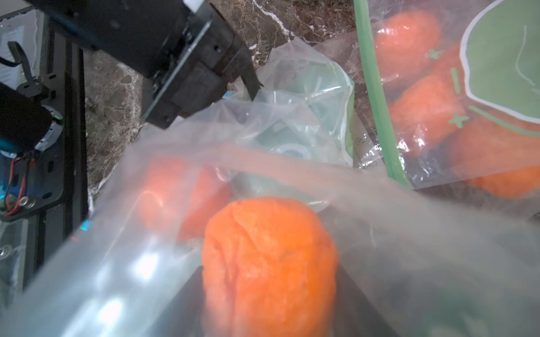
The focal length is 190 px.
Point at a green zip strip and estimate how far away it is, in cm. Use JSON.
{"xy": [377, 98], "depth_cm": 16.3}
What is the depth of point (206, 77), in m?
0.10
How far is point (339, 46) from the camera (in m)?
0.27
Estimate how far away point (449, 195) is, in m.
0.19
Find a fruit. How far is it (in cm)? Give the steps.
Position in the image: (422, 111)
Edge pixels: (405, 90), (442, 139)
Size in pixels = √((442 − 405)² + (139 − 90)²) = 61 px
True size ≈ 4.7 cm
Distance = focal length × true size / size in pixels = 190 × 4.7 / 61 = 14.6 cm
